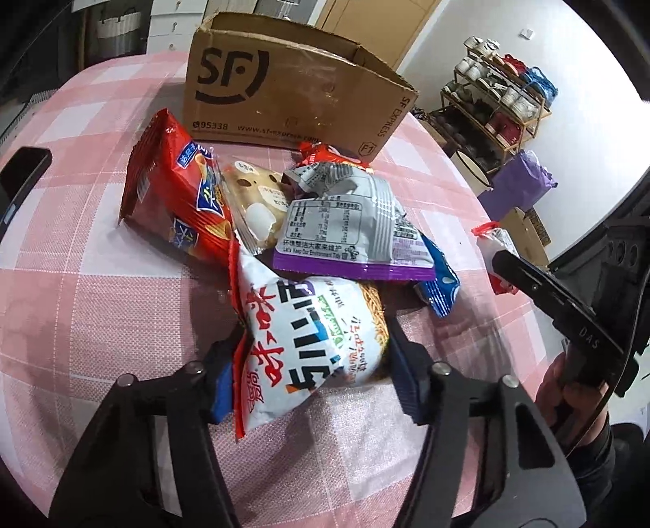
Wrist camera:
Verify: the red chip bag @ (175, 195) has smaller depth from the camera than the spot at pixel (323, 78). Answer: yes
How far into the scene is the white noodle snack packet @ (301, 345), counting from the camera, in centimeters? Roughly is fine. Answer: 9 centimeters
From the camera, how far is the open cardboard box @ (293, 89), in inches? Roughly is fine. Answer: 8 inches
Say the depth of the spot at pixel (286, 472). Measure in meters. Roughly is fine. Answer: 0.12 meters
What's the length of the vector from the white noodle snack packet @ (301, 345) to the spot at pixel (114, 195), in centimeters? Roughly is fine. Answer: 21 centimeters
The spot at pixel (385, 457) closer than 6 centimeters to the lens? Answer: no
